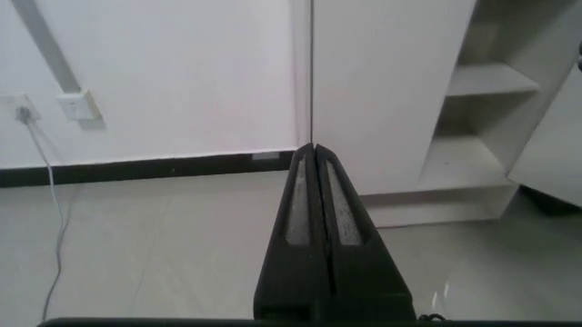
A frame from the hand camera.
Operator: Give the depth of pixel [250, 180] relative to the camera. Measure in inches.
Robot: 31.0 in or so.
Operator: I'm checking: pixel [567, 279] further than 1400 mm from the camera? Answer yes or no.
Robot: no
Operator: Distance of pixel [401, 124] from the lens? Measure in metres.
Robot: The depth is 0.500 m.
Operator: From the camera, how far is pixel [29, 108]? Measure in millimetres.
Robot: Estimated at 676 mm.
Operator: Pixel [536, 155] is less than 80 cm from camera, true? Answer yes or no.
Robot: yes
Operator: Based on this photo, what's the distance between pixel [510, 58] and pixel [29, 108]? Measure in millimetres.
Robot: Around 1051 mm.
